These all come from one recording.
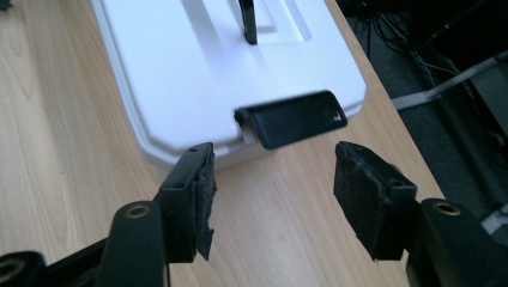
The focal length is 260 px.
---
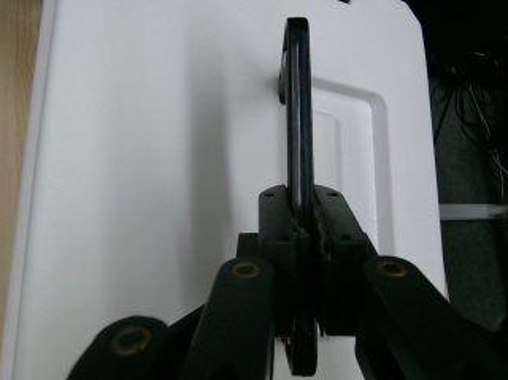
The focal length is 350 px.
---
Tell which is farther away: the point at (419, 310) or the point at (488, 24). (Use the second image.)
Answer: The point at (488, 24).
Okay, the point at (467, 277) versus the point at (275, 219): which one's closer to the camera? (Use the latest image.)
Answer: The point at (275, 219).
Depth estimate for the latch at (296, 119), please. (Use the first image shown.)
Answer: 15.9 centimeters.
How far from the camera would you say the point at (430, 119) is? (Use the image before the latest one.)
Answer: 152.2 centimeters.
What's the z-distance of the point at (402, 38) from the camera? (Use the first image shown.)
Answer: 167.6 centimeters.
